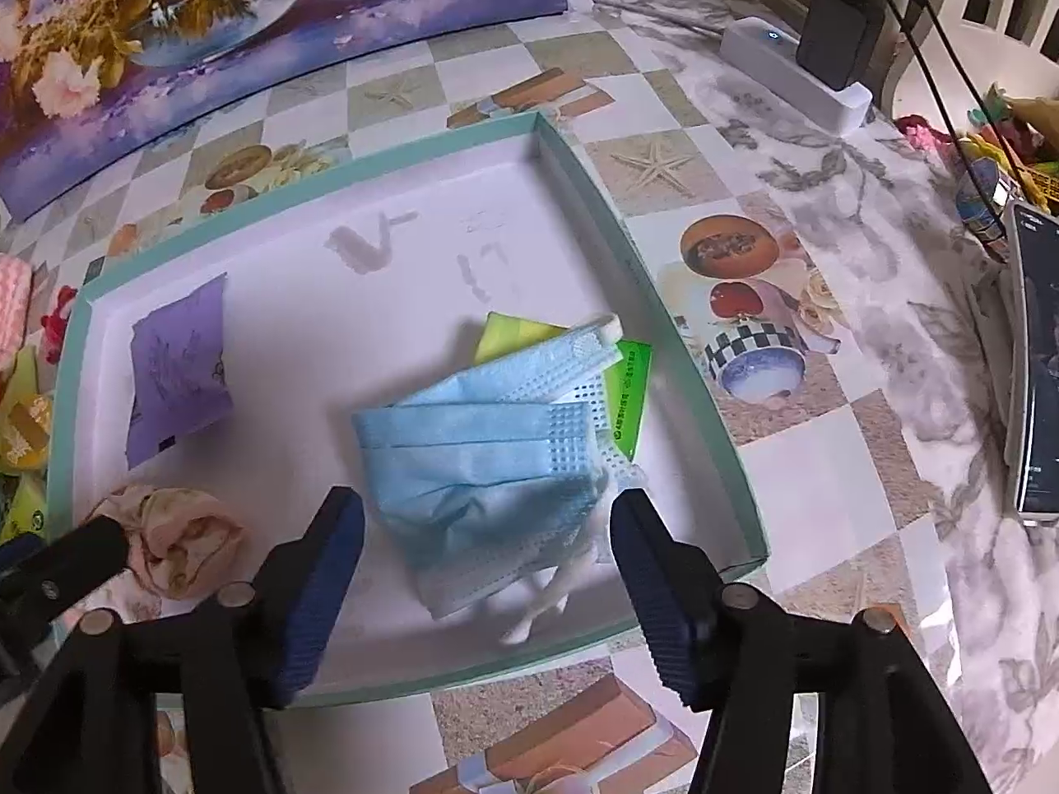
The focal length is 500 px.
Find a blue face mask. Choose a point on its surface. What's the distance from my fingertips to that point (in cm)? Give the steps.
Where the fingertips would meet: pixel (486, 500), depth ≈ 12.9 cm
Blue face mask: pixel (484, 475), depth ≈ 14.4 cm
Ahead = object depth − fingertip depth = 14.4 − 12.9 = 1.5 cm
Right of the fingertips ≈ -0.1 cm
Down from the fingertips ≈ -0.3 cm
Straight-line distance = √(ahead² + right² + down²) = √(1.5² + (-0.1)² + (-0.3)²) = 1.5 cm
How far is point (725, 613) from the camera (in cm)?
6.8
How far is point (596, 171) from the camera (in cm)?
25.4
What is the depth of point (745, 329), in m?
0.20
